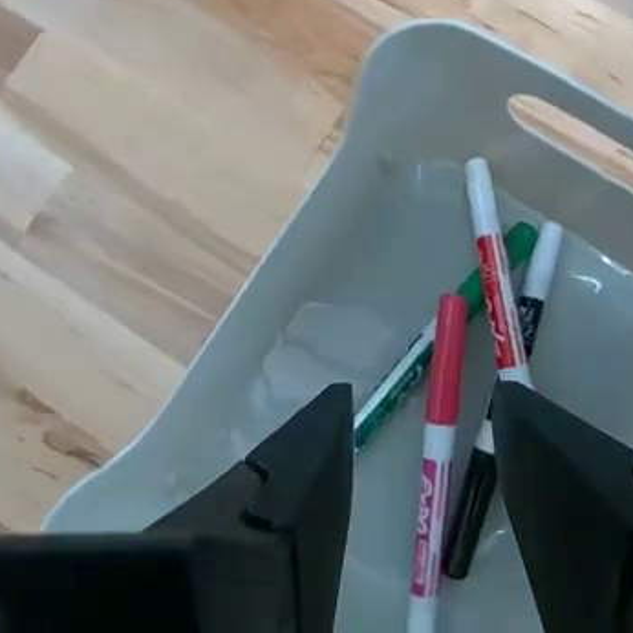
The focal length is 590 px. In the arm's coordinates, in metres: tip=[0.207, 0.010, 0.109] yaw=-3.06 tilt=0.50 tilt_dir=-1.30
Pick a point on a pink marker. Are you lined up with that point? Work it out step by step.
Pink marker: at (454, 306)
Where the gripper would land: (433, 394)
Error right in the image ≈ 0.009 m
Error up in the image ≈ 0.031 m
Image right, in the arm's axes = (cos(yaw), sin(yaw)) = (cos(-3.06), sin(-3.06)) = (-0.997, -0.082)
Image up, in the arm's axes = (-sin(yaw), cos(yaw)) = (0.082, -0.997)
Move = error right · image right + error up · image up = 0.009 · (-0.997, -0.082) + 0.031 · (0.082, -0.997) = (-0.006, -0.032) m
Goal = tip + move = (0.207, 0.010) + (-0.006, -0.032) = (0.201, -0.022) m
Length of the move = √((-0.006)² + (-0.032)²) = 0.033 m
Lined up (within 0.02 m)? 0.033 ≥ 0.02, so no
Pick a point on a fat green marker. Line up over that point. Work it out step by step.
Fat green marker: at (408, 370)
Where the gripper would land: (433, 394)
Error right in the image ≈ -0.008 m
Error up in the image ≈ 0.009 m
Image right, in the arm's axes = (cos(yaw), sin(yaw)) = (cos(-3.06), sin(-3.06)) = (-0.997, -0.082)
Image up, in the arm's axes = (-sin(yaw), cos(yaw)) = (0.082, -0.997)
Move = error right · image right + error up · image up = -0.008 · (-0.997, -0.082) + 0.009 · (0.082, -0.997) = (0.009, -0.008) m
Goal = tip + move = (0.207, 0.010) + (0.009, -0.008) = (0.216, 0.002) m
Length of the move = √(0.009² + (-0.008)²) = 0.012 m
Lined up before moving (within 0.02 m)? 0.012 < 0.02, so yes
